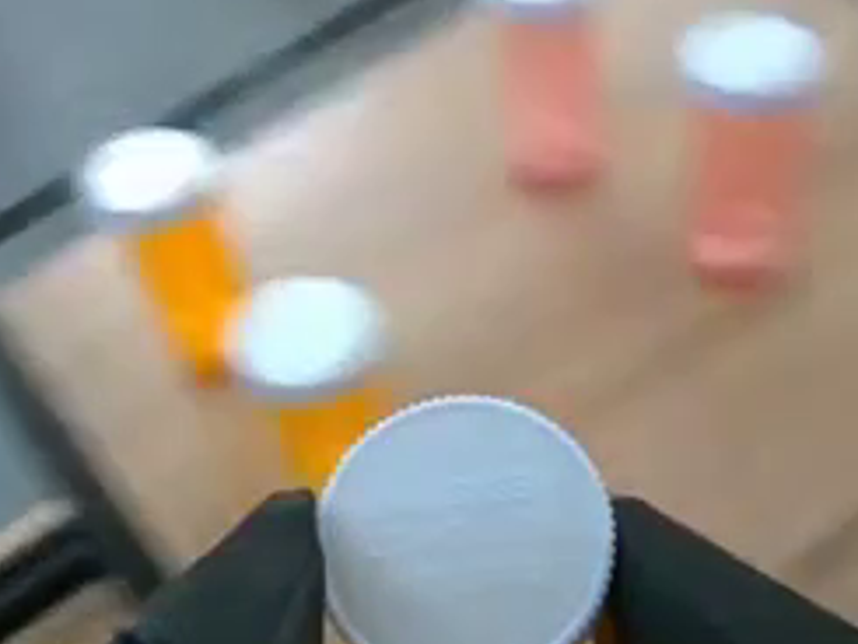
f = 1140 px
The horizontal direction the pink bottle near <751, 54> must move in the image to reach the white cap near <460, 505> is left.
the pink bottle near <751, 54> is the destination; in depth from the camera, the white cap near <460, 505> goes farther
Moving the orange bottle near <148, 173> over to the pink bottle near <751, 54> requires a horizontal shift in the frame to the right.
